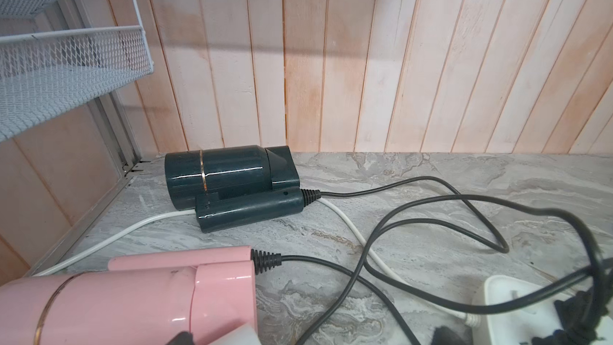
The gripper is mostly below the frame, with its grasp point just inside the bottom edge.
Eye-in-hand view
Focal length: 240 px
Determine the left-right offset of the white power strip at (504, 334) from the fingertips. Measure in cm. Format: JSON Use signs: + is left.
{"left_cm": -13.9}
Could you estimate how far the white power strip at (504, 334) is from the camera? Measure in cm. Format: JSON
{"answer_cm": 17.6}
